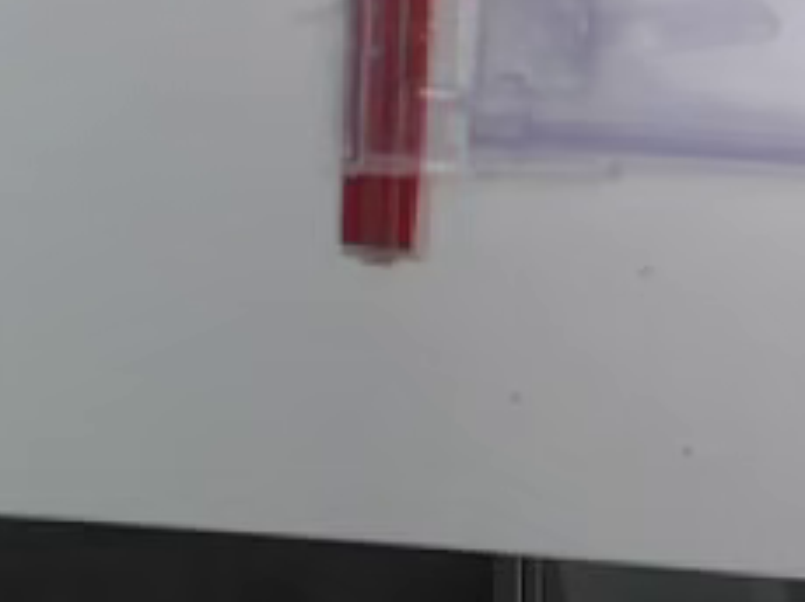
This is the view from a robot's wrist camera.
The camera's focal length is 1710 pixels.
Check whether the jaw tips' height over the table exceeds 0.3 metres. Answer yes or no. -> no
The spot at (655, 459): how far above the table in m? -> around 0.000 metres
